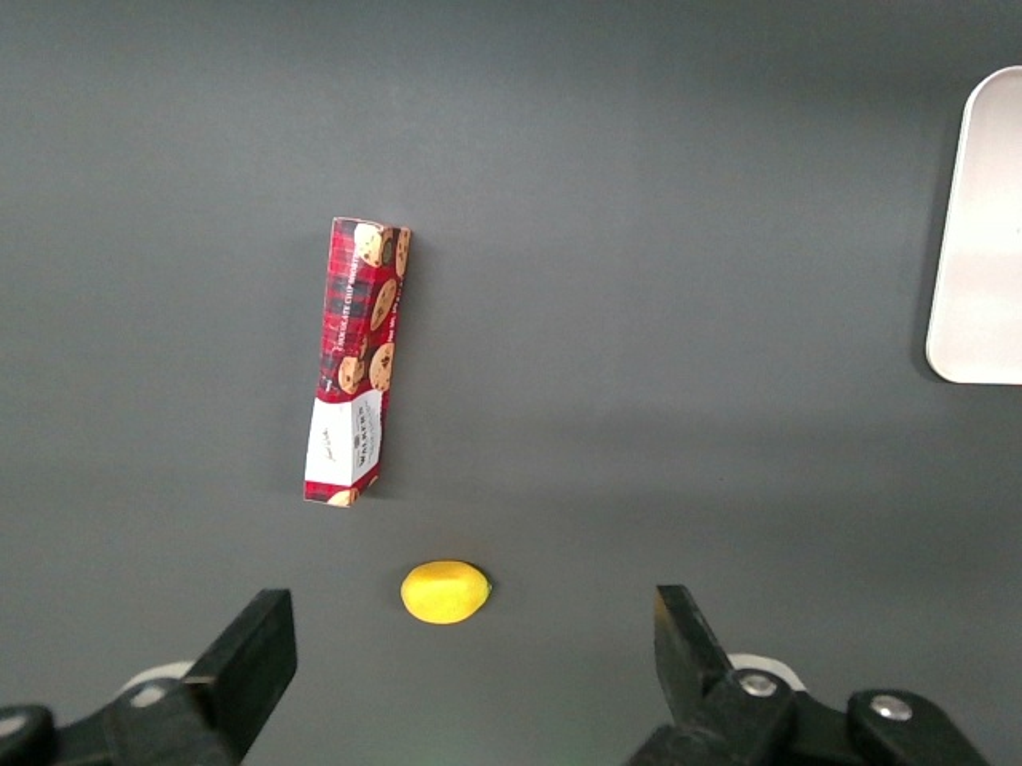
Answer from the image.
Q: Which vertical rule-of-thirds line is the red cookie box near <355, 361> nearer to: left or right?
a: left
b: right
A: a
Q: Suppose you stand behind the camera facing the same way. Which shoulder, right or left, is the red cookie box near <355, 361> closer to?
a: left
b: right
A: a
